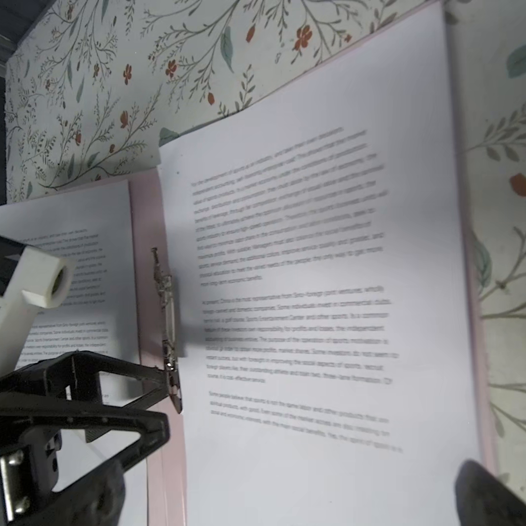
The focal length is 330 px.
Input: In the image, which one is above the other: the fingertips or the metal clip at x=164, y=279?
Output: the metal clip at x=164, y=279
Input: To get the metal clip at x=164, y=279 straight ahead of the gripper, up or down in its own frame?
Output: down
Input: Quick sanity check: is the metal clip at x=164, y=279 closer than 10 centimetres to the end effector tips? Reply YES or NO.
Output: NO
